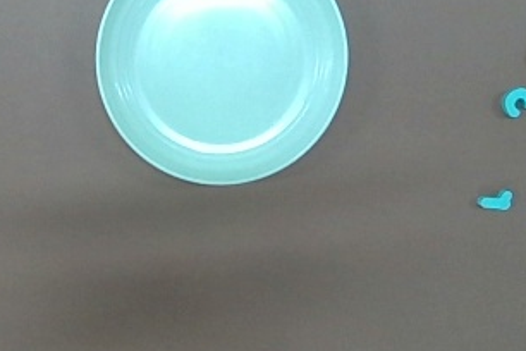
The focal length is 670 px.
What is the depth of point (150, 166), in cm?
56.1
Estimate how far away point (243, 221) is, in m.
0.57
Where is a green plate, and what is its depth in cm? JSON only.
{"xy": [220, 36], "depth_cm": 53.8}
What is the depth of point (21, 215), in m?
0.57
